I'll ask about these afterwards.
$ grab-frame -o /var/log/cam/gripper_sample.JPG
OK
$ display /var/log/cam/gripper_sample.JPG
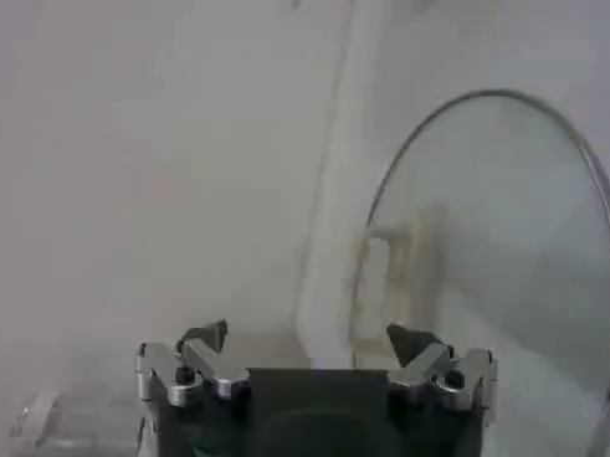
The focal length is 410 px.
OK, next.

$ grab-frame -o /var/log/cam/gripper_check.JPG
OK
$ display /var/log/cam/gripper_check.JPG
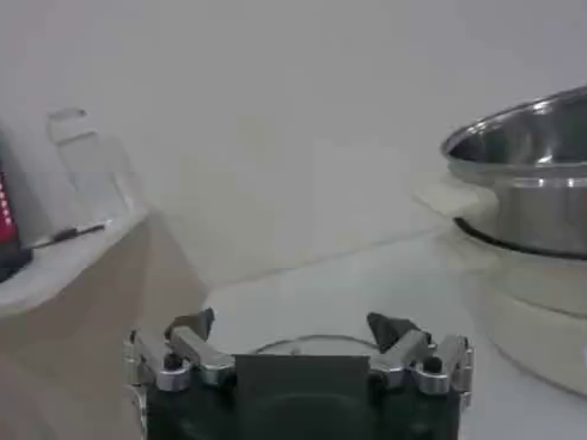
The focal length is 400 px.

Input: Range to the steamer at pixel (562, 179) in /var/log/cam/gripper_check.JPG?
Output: 28.8 centimetres
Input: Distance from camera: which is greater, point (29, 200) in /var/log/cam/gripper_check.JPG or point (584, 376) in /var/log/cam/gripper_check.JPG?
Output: point (29, 200) in /var/log/cam/gripper_check.JPG
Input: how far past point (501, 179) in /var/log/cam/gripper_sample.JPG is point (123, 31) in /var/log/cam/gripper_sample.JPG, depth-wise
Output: 32.4 centimetres
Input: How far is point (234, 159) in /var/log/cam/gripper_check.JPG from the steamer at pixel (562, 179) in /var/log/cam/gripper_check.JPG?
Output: 55.0 centimetres
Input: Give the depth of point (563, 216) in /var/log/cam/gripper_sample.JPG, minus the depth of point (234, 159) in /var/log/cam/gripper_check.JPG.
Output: -52.5 centimetres
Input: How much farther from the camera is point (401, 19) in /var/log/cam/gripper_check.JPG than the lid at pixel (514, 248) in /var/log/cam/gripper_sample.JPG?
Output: 42.1 centimetres
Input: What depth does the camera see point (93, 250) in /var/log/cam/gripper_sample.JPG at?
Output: 62.5 centimetres
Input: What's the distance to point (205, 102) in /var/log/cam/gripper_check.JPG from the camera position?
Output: 71.3 centimetres
